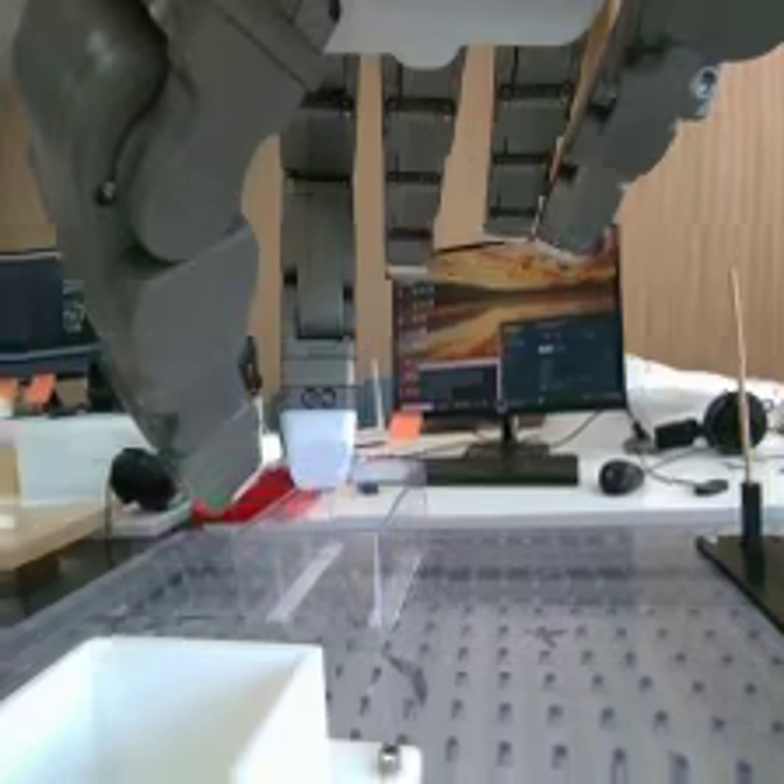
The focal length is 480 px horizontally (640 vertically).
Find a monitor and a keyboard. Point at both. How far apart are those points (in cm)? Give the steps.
Monitor: pixel (491, 330), depth ≈ 112.3 cm
Keyboard: pixel (533, 470), depth ≈ 92.4 cm
Gap in the image plane ≈ 22.6 cm
Depth gap = 112.3 − 92.4 = 19.9 cm
Total distance = √(gap in the image plane² + depth gap²) = √(22.6² + 19.9²) = 30.1 cm
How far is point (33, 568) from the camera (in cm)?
75.2
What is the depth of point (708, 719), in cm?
22.4
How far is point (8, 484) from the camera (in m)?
1.30
